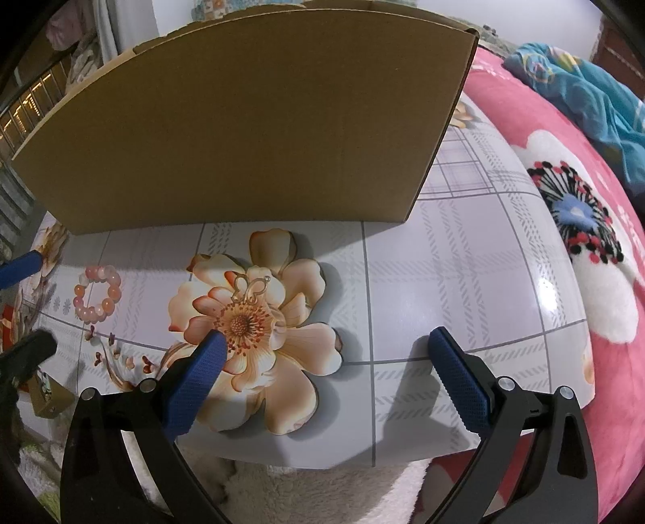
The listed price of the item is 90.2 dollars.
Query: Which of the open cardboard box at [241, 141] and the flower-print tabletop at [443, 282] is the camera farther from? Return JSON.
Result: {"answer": "flower-print tabletop"}
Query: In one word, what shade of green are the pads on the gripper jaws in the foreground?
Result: Blue
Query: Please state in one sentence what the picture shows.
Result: The picture shows a cardboard box and a beaded bracelet on a flower-patterned table, with black and blue gripper jaws in the foreground.
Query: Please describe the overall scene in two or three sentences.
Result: A brown cardboard box stands on a pale table whose surface is printed with large flowers and a grid pattern, and a pink beaded bracelet lies to the left. Black gripper jaws with blue pads extend into the view from the lower edge. Pink floral fabric and a blue cloth are visible on the right.
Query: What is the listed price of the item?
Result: 90.2 dollars
